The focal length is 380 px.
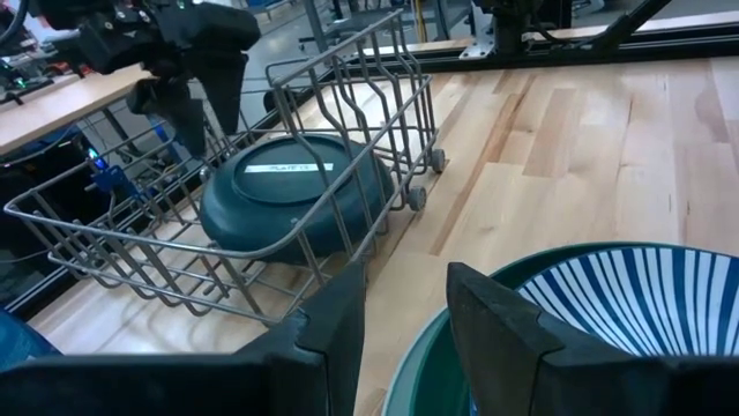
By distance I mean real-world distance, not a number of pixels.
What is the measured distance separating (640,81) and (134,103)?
0.624 m

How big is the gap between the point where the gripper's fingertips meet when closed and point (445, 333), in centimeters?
14.5

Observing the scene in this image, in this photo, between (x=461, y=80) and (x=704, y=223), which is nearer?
(x=704, y=223)

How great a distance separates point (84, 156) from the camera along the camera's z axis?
7.106 ft

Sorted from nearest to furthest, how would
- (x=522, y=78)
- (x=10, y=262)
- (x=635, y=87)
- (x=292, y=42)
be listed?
(x=635, y=87) < (x=522, y=78) < (x=10, y=262) < (x=292, y=42)

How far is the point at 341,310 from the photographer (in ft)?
0.241

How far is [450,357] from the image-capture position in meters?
0.228

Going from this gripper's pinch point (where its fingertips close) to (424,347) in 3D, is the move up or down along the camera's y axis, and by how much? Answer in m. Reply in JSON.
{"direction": "down", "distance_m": 0.072}

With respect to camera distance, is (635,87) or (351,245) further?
(635,87)

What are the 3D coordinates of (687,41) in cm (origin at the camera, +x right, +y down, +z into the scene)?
(43.1, -23.4, 50.6)

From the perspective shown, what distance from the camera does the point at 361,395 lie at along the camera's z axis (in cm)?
25.9

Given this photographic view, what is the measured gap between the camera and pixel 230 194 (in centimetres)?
33.4

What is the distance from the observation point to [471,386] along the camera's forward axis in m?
0.087

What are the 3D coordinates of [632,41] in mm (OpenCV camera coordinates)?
(384, -253, 548)

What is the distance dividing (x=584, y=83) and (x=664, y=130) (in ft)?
0.501

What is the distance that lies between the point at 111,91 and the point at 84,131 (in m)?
1.167

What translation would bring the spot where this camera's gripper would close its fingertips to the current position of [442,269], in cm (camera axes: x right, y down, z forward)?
(5.1, 3.2, 21.9)

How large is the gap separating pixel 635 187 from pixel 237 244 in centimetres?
36.4

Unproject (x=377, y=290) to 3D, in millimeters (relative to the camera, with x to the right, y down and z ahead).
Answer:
(4, 69, 329)

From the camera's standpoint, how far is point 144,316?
0.376 metres

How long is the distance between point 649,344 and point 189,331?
356 millimetres

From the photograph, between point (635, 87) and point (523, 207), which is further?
point (635, 87)

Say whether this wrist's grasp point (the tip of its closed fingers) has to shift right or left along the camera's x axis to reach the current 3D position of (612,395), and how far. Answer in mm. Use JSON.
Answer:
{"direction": "right", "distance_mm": 18}

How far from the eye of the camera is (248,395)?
0.118ft

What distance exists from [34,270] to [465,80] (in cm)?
228.8

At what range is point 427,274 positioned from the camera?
32.9cm

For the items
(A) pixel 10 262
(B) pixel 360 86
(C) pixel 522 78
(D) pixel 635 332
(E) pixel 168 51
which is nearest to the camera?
(D) pixel 635 332
